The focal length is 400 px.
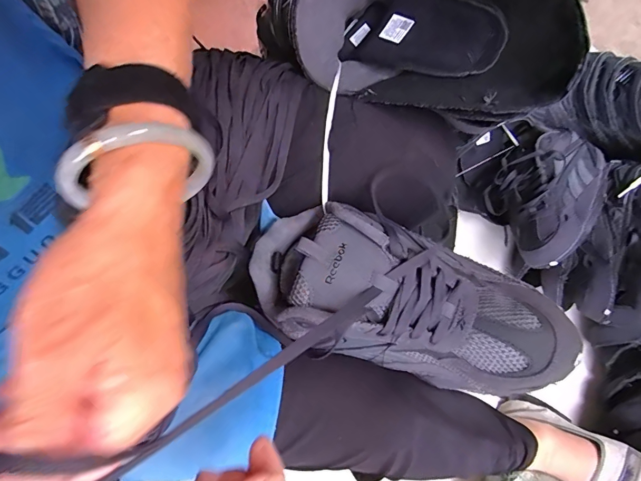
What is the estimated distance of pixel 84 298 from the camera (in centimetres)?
13.9

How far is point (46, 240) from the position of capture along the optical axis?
24.4 centimetres

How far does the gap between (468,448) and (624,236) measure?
353mm

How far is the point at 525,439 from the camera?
0.52 meters

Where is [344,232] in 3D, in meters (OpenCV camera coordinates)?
(0.018, -0.006, 0.302)

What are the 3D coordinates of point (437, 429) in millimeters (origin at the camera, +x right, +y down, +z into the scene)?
(106, 172, 360)

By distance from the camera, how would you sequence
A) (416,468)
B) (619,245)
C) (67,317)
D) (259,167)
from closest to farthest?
(67,317), (259,167), (416,468), (619,245)

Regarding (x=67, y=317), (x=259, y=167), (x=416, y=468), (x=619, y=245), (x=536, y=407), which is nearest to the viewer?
(x=67, y=317)

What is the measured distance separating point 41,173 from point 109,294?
12.9 cm

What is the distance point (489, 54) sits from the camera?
0.32 m

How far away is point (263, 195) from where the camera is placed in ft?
1.13

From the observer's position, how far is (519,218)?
2.054ft

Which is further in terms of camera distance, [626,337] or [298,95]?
[626,337]

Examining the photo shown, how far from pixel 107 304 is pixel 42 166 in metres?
0.13

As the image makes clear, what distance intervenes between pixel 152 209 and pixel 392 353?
0.22 metres

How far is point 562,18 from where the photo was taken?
27.7 cm

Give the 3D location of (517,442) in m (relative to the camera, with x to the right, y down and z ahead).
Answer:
(0.248, 0.254, 0.498)

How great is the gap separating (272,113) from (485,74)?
0.18 meters

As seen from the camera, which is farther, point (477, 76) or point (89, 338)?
point (477, 76)

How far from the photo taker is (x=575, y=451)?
519 mm

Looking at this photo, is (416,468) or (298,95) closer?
(298,95)

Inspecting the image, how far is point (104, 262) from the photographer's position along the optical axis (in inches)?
5.63

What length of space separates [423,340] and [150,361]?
0.20m
